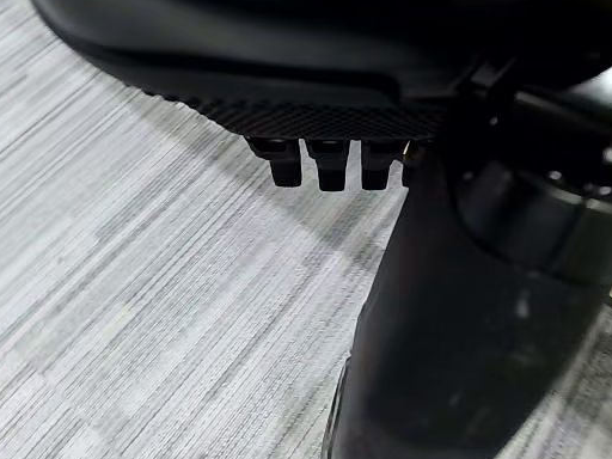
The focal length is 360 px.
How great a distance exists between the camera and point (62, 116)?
842 millimetres

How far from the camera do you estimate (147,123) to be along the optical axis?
0.80m

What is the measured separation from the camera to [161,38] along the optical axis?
0.05 m

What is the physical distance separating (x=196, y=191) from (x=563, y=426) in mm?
718

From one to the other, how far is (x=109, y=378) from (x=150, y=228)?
0.833 feet

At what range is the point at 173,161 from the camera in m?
0.76

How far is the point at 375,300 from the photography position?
73mm

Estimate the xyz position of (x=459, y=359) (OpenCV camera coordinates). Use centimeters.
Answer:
(2.6, 2.2, 5.8)

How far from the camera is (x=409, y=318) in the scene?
0.200 feet

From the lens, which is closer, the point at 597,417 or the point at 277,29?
the point at 277,29

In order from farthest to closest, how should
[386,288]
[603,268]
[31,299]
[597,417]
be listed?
[31,299]
[597,417]
[386,288]
[603,268]

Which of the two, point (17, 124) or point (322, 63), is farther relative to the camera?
point (17, 124)

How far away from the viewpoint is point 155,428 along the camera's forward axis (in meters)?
0.57

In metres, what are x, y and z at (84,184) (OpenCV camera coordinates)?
(-0.425, -0.086, 0.765)

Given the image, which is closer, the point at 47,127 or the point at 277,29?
the point at 277,29

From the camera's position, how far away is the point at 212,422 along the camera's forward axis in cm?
55.7

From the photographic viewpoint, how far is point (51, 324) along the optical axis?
65.6cm

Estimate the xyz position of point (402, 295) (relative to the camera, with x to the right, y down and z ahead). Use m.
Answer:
(0.017, 0.012, 0.062)

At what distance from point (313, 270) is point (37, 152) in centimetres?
62.9

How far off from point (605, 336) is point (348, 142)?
2.058 feet

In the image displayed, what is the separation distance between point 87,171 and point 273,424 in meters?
0.60

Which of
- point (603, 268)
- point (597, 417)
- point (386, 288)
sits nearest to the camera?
point (603, 268)

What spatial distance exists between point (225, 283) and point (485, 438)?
23.66 inches
